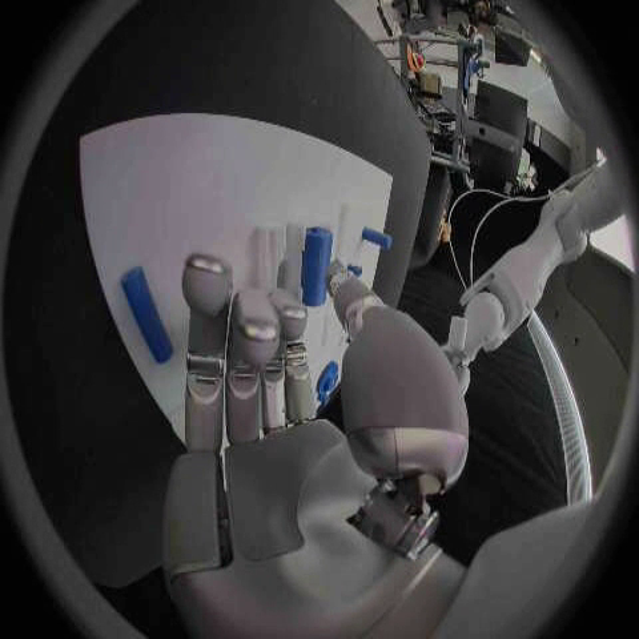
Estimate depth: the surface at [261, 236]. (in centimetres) Around 13.0 cm
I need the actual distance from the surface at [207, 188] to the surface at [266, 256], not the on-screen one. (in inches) Around 2.5 in
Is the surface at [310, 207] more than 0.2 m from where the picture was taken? Nope
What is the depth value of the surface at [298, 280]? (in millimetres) Around 179 mm
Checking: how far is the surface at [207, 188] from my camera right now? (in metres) Around 0.087 m
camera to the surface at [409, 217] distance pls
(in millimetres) Around 424 mm
